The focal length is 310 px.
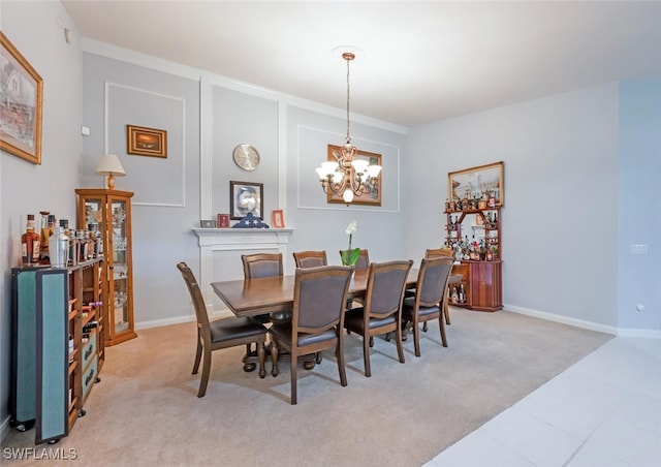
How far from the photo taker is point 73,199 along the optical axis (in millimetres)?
3119

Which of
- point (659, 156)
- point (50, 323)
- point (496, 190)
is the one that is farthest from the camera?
point (496, 190)

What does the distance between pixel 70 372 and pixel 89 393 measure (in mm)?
457

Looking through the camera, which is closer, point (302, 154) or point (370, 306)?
point (370, 306)

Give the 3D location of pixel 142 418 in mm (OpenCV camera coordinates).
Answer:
(-1237, 1217, 2059)

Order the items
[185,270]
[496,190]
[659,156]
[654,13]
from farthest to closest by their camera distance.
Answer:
[496,190]
[659,156]
[654,13]
[185,270]

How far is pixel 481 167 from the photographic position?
5.15m

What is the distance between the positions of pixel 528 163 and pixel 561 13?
2277mm

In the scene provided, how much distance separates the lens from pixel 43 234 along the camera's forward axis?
2.11m

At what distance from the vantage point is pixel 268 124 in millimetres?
4637

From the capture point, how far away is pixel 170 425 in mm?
1992

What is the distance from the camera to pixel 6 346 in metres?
1.91

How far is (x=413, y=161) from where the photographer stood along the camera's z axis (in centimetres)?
626

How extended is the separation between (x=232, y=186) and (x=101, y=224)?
161 cm

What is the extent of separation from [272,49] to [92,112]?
2.11 m

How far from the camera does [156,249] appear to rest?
3814mm

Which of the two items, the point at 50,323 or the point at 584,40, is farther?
the point at 584,40

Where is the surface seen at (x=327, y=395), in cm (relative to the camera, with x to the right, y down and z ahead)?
(-2, 122, 237)

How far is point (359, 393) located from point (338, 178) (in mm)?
2027

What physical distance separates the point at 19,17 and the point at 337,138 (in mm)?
3932

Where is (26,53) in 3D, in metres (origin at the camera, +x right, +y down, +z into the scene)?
(-2.12, -1.26, 2.19)

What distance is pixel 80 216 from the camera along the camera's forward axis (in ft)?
10.4

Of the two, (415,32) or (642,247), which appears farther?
(642,247)
